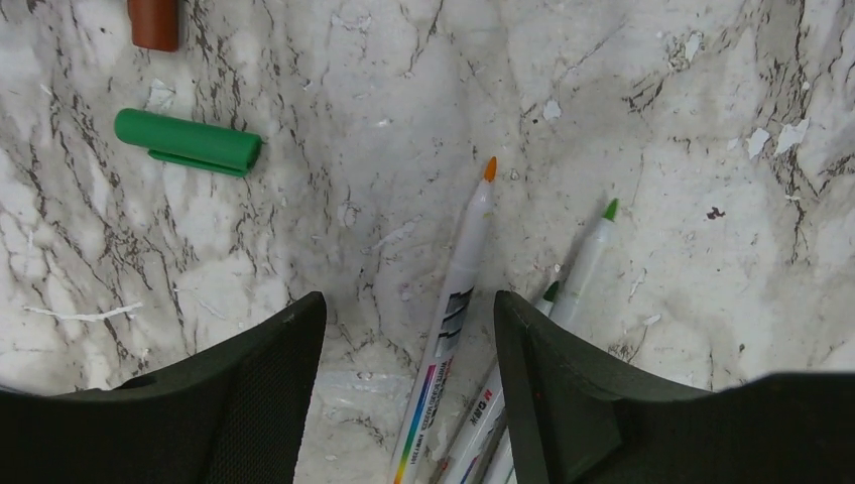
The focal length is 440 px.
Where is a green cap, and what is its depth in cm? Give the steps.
Location: (197, 145)
Opposite edges: (114, 128), (256, 157)
Apparent span = √((256 − 114)² + (157 − 128)²) = 145 px
Actual span ≈ 4.3 cm
Distance from the camera = focal length × actual span / apparent span = 440 × 4.3 / 145 = 13.0 cm
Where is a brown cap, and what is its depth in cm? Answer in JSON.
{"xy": [152, 25], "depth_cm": 12.2}
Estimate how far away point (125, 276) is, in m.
0.153
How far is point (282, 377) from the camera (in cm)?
10.4
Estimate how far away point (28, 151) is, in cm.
14.1
